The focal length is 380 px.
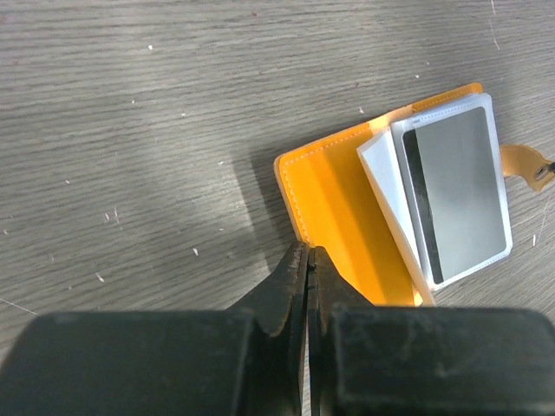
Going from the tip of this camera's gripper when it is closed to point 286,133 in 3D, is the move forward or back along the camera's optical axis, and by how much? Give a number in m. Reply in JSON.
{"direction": "forward", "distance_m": 0.019}

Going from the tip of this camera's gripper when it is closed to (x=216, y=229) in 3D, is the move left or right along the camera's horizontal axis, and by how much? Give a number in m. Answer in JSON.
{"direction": "left", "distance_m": 0.036}

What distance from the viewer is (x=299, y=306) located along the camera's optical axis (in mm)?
87

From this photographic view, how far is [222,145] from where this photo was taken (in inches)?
6.12

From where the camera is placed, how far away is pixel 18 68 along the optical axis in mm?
125

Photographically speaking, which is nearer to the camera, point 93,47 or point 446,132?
point 93,47

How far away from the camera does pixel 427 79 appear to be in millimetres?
204

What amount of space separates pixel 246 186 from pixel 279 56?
0.059m

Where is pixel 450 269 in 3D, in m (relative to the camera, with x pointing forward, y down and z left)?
(0.197, 0.034, -0.095)

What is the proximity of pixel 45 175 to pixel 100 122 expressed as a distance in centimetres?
2.5

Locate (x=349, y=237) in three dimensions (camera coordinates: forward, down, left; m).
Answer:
(0.179, 0.014, -0.035)

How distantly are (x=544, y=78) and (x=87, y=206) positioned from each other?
302 mm

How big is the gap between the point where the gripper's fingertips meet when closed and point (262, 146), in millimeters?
51

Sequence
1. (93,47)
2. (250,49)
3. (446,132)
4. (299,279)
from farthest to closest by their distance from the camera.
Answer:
(446,132)
(250,49)
(93,47)
(299,279)

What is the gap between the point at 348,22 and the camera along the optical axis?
0.178 metres

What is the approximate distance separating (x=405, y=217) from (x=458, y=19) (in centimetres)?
12.7

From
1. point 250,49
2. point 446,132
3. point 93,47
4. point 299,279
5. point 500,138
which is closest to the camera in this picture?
point 299,279

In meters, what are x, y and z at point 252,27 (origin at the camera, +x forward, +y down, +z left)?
(0.158, -0.075, 0.010)

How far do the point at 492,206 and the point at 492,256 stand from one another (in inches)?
1.17

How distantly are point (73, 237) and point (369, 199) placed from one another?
0.414 ft

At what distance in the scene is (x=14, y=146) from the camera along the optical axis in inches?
4.97

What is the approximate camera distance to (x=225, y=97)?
0.155 meters

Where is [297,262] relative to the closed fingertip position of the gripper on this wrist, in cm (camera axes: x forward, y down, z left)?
(-2.6, -0.1, 0.5)

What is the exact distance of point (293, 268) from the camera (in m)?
0.115

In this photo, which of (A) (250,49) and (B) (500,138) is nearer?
(A) (250,49)

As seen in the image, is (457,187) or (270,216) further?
(457,187)

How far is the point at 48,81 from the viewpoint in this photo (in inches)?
5.08
